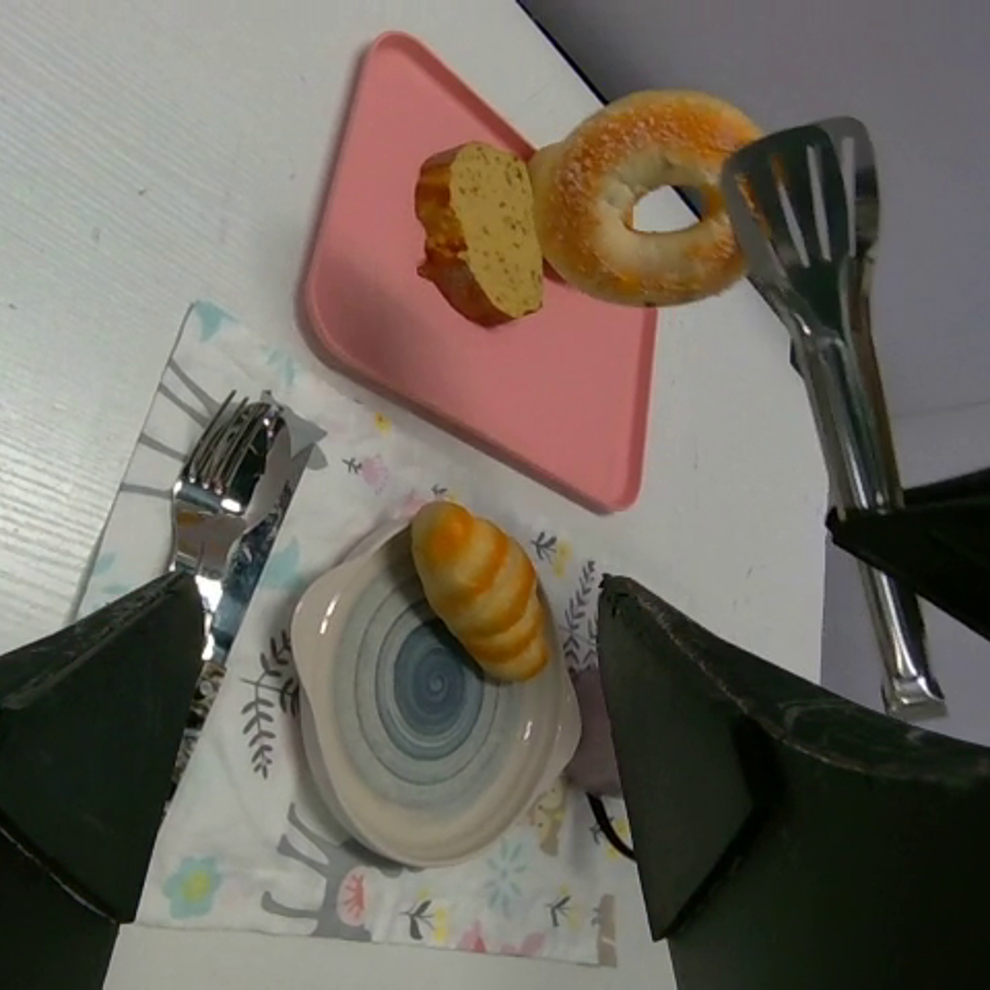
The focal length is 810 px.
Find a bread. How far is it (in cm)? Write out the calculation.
Pixel: (471, 194)
Edge pixels: (472, 143), (484, 324)
Span in the image = sqrt((484 - 472)^2 + (324 - 143)^2) = 181 px
True span ≈ 10.9 cm
Distance from the camera = focal length * true span / span in the image = 810 * 10.9 / 181 = 48.8 cm
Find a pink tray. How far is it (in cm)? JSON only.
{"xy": [549, 390], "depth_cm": 55.7}
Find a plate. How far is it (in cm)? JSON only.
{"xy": [430, 753], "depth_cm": 43.7}
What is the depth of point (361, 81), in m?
0.465
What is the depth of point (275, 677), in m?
0.383
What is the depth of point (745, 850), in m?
0.083
